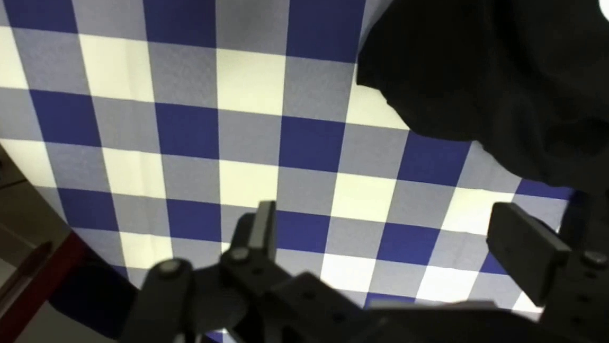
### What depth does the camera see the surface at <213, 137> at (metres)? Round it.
0.27 metres

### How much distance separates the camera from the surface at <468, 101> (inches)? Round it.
9 inches

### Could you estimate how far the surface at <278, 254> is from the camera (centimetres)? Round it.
33 centimetres

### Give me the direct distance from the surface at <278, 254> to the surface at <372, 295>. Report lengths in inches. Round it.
4 inches

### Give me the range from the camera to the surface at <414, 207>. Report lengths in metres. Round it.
0.30 metres

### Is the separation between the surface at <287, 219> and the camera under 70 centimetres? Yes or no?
yes

